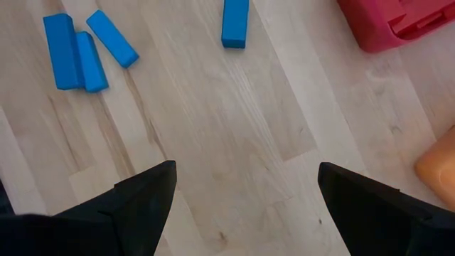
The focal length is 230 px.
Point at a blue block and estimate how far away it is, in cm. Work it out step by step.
Position in the image: (103, 28)
Edge pixels: (92, 14), (131, 62)
Size in pixels = √((131 − 92)² + (62 − 14)²) = 62 px
Actual size ≈ 7.9 cm
Distance = focal length × actual size ÷ size in pixels = 230 × 7.9 ÷ 62 = 29.3 cm
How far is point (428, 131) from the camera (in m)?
0.290
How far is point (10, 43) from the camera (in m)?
0.316
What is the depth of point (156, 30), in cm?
30.6
